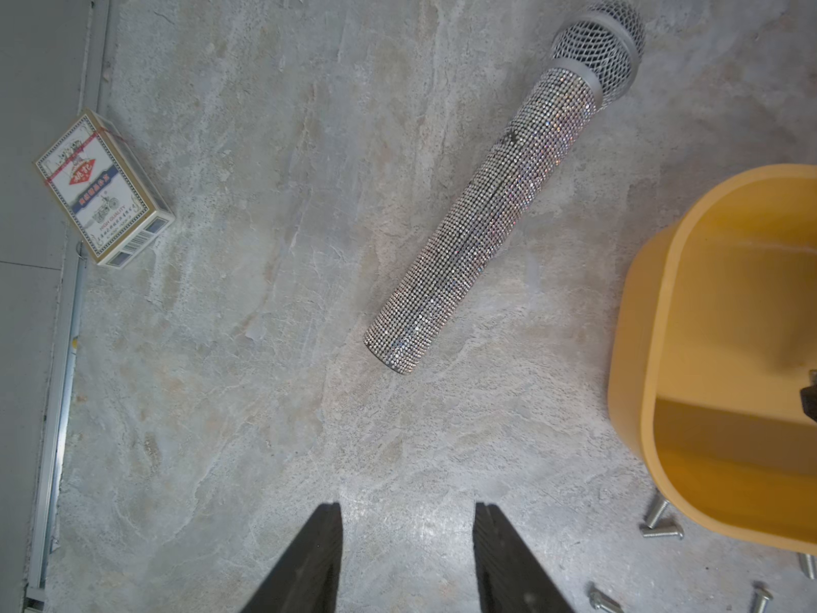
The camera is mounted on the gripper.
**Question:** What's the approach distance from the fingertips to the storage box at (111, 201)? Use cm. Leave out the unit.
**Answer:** 18.8

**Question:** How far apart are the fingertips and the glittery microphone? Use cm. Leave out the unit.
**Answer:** 22.4

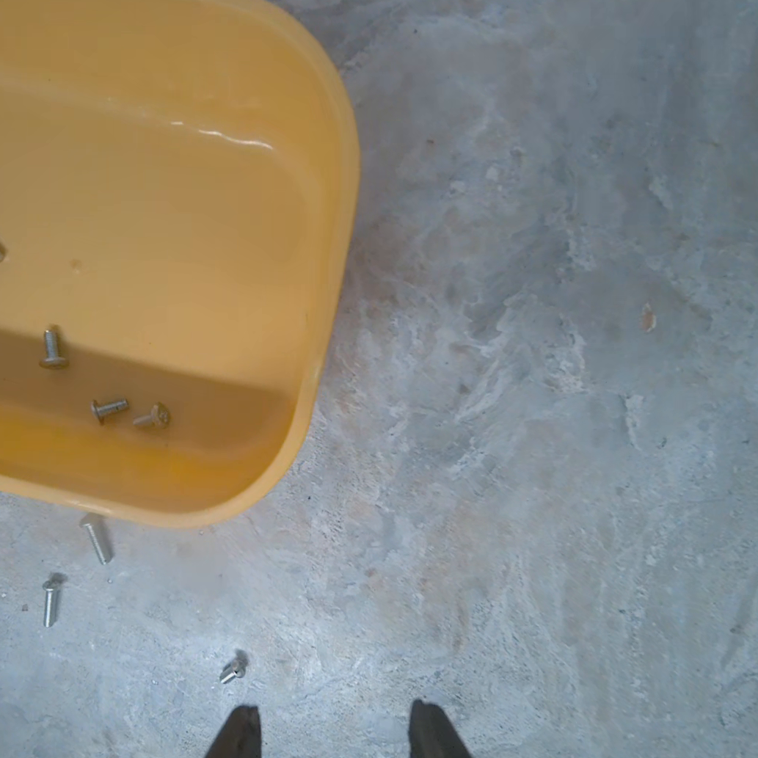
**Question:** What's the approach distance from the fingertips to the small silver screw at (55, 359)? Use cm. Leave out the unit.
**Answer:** 15.8

